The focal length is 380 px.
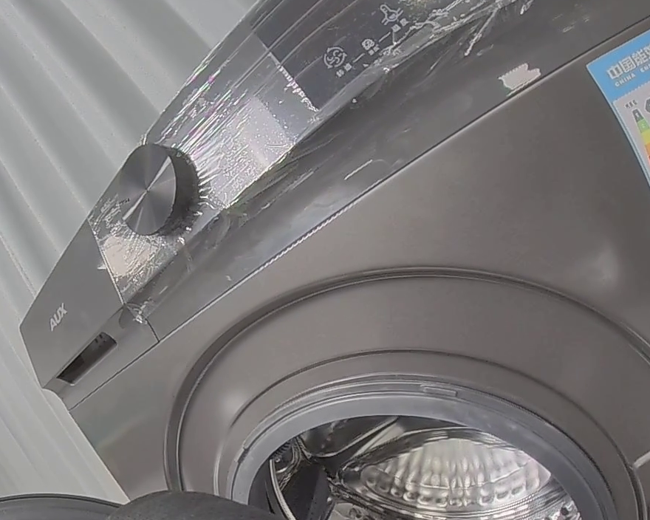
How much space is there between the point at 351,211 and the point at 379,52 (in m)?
0.078

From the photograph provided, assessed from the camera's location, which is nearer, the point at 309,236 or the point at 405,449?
the point at 309,236

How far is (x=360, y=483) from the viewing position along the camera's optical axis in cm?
57.9

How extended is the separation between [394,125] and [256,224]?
0.091 meters

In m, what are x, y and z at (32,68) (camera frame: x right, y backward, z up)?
(-0.740, -0.863, 0.605)

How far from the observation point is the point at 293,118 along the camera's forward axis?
203mm

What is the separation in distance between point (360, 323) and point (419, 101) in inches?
4.78

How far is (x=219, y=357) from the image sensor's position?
0.887 ft

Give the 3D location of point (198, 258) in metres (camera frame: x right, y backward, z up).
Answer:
(-0.080, -0.242, 0.003)

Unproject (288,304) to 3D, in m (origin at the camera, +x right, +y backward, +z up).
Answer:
(-0.022, -0.242, -0.027)

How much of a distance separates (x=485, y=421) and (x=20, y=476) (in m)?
2.301

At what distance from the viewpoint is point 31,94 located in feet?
2.875

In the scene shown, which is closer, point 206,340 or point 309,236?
point 309,236

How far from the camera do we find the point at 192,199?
23.0 centimetres

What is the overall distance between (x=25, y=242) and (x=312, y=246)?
117.4cm

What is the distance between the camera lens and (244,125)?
215 mm

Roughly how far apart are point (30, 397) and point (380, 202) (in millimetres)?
1598

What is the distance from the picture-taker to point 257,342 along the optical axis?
0.259 m

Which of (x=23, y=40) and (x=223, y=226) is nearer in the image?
(x=223, y=226)

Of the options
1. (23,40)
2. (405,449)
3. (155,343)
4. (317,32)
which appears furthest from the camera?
(23,40)

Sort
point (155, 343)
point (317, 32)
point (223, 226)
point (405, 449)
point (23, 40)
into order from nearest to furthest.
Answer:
1. point (317, 32)
2. point (223, 226)
3. point (155, 343)
4. point (405, 449)
5. point (23, 40)

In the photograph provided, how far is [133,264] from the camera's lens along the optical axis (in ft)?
0.836

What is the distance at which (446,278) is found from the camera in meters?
0.210
